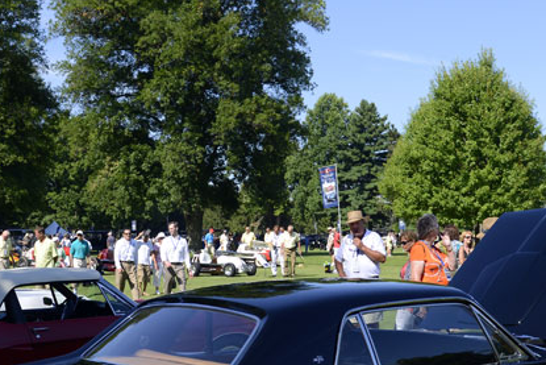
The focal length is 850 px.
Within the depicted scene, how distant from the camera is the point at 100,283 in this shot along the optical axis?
8773mm

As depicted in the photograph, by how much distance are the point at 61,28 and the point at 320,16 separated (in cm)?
1326

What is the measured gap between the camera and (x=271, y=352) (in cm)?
426

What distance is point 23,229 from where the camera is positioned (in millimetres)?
73316

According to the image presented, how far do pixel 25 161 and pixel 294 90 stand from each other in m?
14.0

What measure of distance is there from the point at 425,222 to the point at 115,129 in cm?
3509

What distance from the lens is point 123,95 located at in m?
43.8

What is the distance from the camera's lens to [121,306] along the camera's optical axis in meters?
8.77

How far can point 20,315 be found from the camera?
26.9ft

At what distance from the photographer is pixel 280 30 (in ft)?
139

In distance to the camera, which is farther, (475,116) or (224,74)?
(475,116)

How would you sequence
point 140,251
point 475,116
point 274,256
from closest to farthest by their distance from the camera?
point 140,251 < point 274,256 < point 475,116

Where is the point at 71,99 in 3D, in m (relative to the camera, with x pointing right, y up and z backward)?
(-10.22, 4.18, -43.19)

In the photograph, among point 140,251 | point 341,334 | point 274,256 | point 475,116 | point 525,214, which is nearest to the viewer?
point 341,334

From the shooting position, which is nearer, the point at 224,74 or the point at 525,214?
the point at 525,214

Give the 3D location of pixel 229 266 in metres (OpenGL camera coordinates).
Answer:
(-1.96, -3.79, -38.04)

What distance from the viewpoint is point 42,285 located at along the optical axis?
8.60 m

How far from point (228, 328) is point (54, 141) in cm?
4234

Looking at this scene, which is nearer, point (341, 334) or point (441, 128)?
point (341, 334)

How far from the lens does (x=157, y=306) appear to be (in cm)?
523

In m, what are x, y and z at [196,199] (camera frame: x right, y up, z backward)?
(-3.85, -0.88, -42.75)

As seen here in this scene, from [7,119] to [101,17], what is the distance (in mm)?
6849

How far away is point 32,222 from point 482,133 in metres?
41.0
